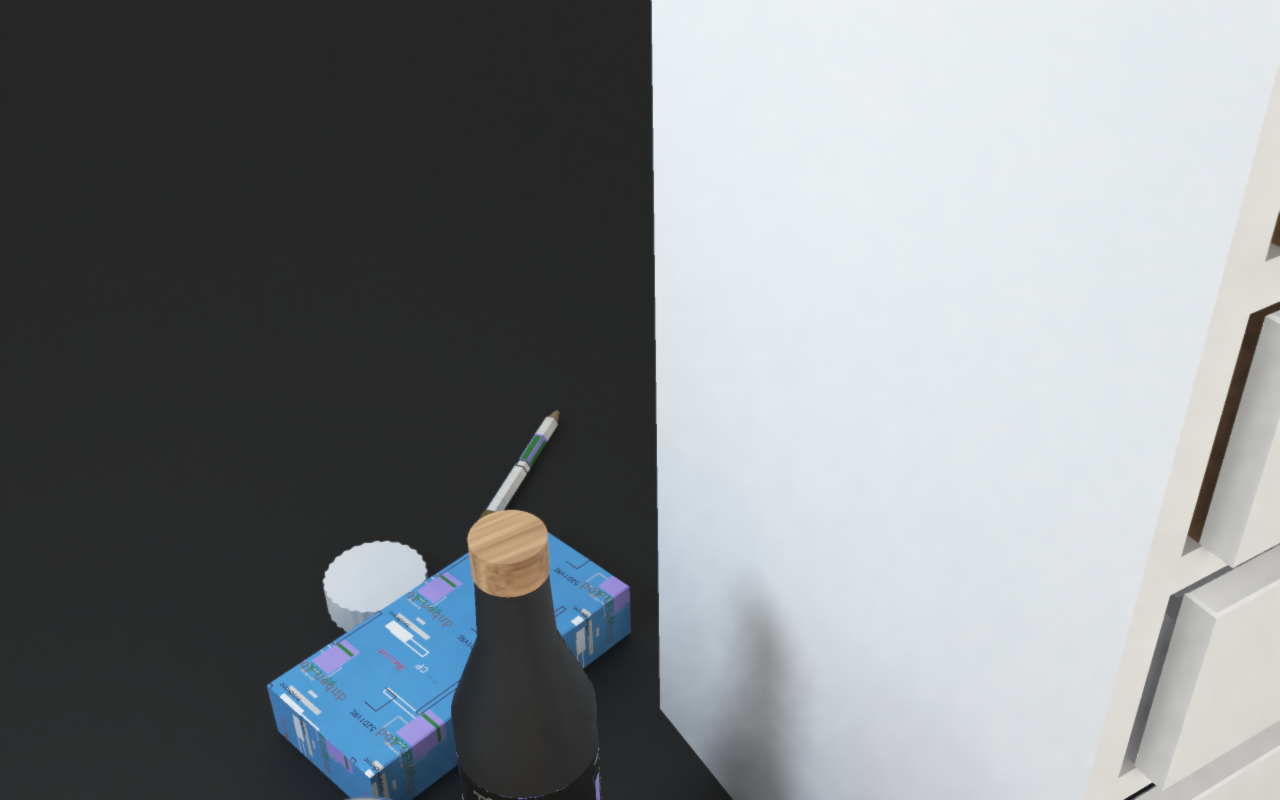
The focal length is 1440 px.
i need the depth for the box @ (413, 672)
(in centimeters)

About 74.5 centimetres.

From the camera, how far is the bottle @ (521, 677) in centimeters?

About 56.1 centimetres.

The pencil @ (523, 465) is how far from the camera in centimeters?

About 92.2 centimetres.

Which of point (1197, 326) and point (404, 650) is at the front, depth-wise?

Point (1197, 326).

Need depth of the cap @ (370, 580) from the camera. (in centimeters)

About 82.6 centimetres.

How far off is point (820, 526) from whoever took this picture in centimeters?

About 55.5 centimetres.

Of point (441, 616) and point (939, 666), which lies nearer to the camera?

Point (939, 666).

